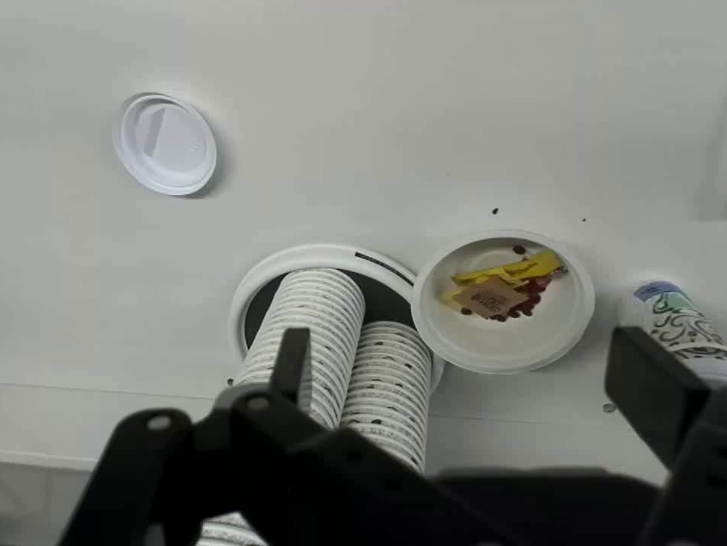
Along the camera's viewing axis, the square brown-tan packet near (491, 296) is 51.6 cm out.
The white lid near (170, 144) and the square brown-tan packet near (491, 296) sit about 32.6 cm from each other.
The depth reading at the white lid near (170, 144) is 50.7 cm.
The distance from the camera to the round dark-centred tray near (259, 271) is 53.9 cm.
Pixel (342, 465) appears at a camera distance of 8.9 cm.
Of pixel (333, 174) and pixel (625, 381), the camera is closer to pixel (625, 381).
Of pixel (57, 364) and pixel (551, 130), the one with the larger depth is pixel (57, 364).
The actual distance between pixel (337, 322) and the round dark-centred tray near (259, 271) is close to 11.1 cm.
